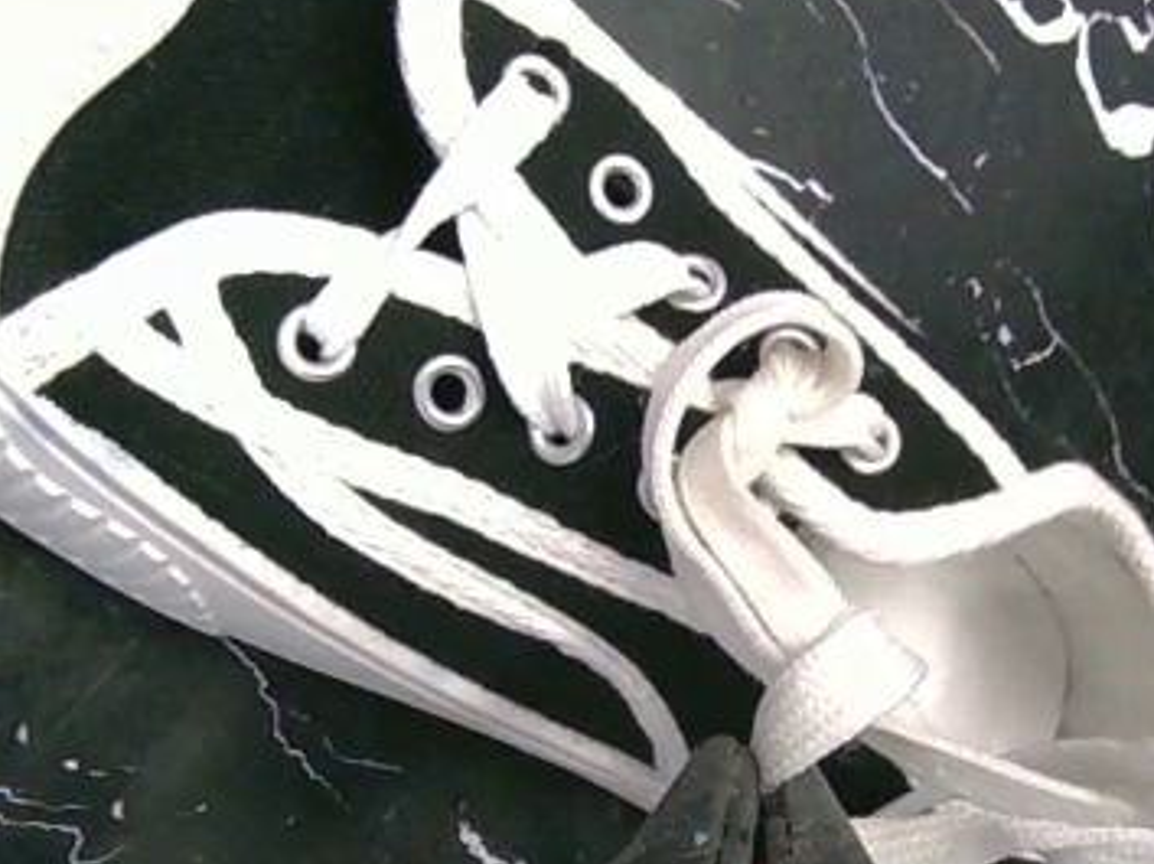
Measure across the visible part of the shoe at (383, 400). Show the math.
True size ≈ 9.2 cm
Edges: (166, 616), (683, 104)
Size in pixels = √((683 − 166)² + (616 − 104)²) = 728 px
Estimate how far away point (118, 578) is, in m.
0.176
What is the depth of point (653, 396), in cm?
16.7
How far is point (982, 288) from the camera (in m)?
0.295
